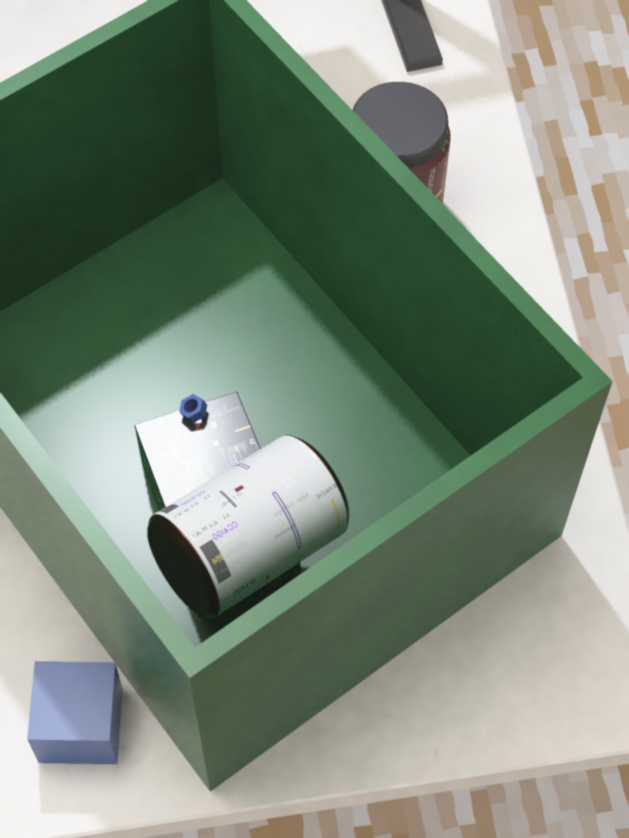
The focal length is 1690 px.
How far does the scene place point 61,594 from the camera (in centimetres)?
115.2

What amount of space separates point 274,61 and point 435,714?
44.1 centimetres

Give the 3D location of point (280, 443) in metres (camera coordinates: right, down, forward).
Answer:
(-0.021, 0.016, 1.066)

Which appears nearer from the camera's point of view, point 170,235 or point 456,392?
point 456,392

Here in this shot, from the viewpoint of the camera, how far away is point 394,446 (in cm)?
120.4

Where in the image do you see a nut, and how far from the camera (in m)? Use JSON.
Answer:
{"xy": [187, 406], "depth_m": 1.141}

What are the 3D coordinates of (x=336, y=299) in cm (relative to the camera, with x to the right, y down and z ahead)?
(1.6, -8.9, 125.1)

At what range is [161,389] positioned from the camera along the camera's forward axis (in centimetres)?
122.5

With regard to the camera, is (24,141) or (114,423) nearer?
(24,141)

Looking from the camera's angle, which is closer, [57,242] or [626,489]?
[57,242]

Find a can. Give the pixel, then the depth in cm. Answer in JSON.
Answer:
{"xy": [248, 525], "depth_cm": 102.5}

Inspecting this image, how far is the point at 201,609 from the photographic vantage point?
1.042 metres

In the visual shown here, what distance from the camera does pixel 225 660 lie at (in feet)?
2.987

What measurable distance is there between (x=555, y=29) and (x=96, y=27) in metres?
1.121

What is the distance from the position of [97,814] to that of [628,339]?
1.221m

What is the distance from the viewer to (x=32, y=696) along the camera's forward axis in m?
1.065

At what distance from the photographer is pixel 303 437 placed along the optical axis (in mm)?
1207

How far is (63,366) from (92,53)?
24.3 cm

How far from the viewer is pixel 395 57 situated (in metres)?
1.374
